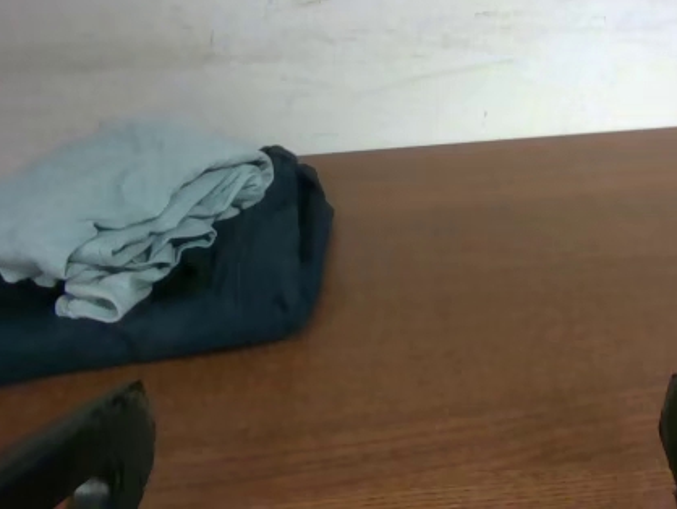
Moving forward 50 centimeters along where it's aimed, does the hand stay short of the grey cloth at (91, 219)? (Y/N)
=> N.
I need to center on the grey cloth. Shift left or right?
=> left
